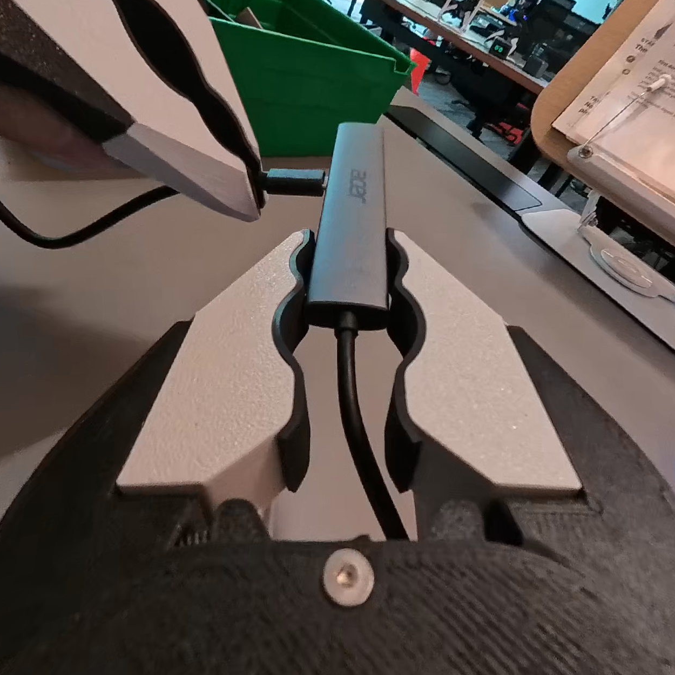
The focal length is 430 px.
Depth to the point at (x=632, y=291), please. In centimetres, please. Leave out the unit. 45.3
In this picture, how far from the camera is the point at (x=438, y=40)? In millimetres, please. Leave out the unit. 1918
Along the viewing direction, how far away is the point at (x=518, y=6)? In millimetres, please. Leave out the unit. 2477
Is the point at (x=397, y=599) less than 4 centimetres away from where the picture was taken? no
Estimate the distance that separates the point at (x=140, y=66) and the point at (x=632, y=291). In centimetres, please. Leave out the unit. 50.6
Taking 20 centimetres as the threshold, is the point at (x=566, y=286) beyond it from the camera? yes
